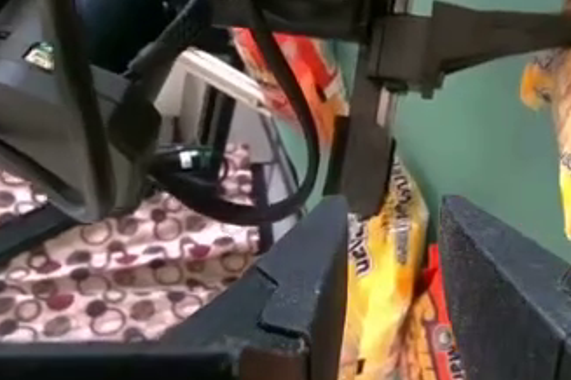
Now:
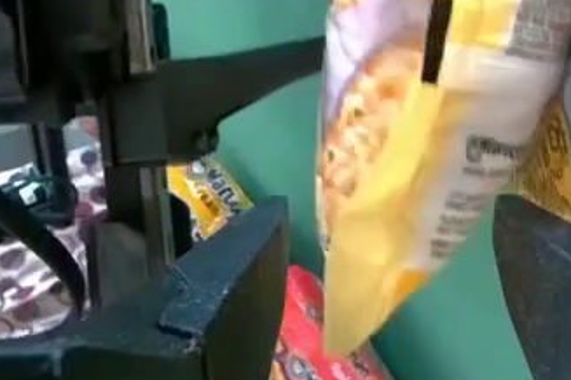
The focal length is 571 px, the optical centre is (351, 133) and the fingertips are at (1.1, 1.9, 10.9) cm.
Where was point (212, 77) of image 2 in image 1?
[471, 25]
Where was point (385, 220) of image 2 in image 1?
out of view
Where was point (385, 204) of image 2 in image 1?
out of view
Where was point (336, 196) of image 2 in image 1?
out of view
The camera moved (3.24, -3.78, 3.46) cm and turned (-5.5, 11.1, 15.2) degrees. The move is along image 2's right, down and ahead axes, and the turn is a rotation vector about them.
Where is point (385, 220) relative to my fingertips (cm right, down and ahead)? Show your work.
Same point in image 1: out of view, so can't triangulate
Estimated depth ≈ 10.5 cm
Right of the camera = (x - centre x) * depth / focal length = (385 - 351) * 10.5 / 571 = 0.6 cm
Down from the camera = (y - centre y) * depth / focal length = (220 - 133) * 10.5 / 571 = 1.6 cm
From the fingertips = (right, down, depth) - fingertips = (0.6, 1.6, 10.5) - (1.1, 1.9, 10.9) = (-0.5, -0.3, -0.4) cm
Would the fingertips close on that exact spot? yes
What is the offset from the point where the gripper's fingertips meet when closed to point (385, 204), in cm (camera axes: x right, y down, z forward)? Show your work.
Same point in image 1: out of view, so can't triangulate
Estimated depth ≈ 10.4 cm
Right of the camera = (x - centre x) * depth / focal length = (385 - 351) * 10.4 / 571 = 0.6 cm
Down from the camera = (y - centre y) * depth / focal length = (204 - 133) * 10.4 / 571 = 1.3 cm
From the fingertips = (right, down, depth) - fingertips = (0.6, 1.3, 10.4) - (1.1, 1.9, 10.9) = (-0.5, -0.6, -0.5) cm
Would the fingertips close on that exact spot? yes
